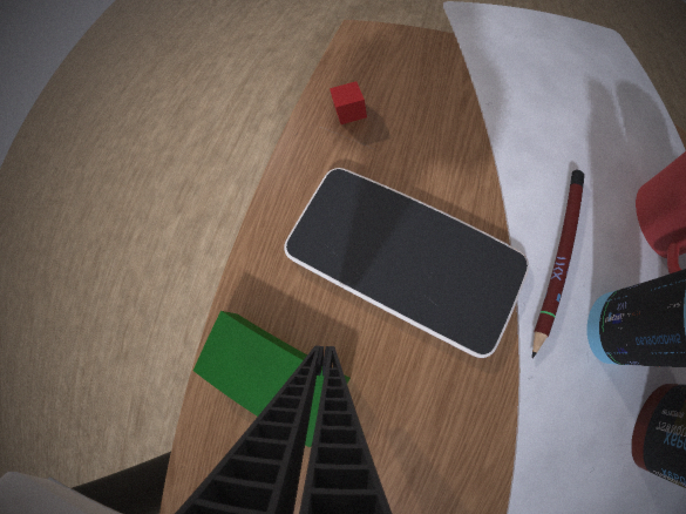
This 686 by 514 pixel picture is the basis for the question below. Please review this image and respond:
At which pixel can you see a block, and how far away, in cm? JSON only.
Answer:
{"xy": [251, 365], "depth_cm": 17.1}

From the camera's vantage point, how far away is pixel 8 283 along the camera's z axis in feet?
4.667

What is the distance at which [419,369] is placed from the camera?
178mm

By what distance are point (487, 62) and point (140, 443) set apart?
160.1 cm

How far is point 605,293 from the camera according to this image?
0.162 metres

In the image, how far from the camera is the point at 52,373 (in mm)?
1162

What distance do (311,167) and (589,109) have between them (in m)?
0.251

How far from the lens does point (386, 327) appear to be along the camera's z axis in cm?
18.8

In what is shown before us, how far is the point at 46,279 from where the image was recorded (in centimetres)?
132.3

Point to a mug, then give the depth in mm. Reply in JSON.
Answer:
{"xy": [676, 204], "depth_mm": 127}

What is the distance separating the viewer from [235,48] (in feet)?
4.862

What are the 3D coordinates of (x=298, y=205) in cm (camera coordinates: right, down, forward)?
(-3.1, -3.6, 21.7)

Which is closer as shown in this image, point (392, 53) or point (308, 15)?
point (392, 53)

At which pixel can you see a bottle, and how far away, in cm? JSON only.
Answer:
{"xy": [657, 322], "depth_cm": 9.6}

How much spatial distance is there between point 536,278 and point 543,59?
0.715ft

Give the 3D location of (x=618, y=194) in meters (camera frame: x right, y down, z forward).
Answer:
(0.216, -0.050, 0.179)

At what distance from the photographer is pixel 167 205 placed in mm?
1256

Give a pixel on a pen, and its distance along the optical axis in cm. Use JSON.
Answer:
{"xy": [561, 262], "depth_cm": 16.8}

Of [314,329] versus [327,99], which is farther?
[327,99]

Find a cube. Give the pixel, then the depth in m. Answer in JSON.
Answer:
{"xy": [348, 102], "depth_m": 0.209}

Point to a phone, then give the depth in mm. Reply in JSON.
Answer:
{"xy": [409, 259], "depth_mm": 185}

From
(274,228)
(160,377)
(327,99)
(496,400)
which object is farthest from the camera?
(160,377)

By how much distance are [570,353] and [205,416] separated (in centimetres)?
25.0
